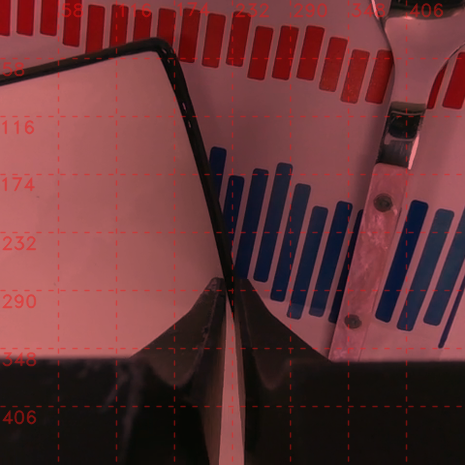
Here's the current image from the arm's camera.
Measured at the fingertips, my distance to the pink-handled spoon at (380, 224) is 6.0 cm.
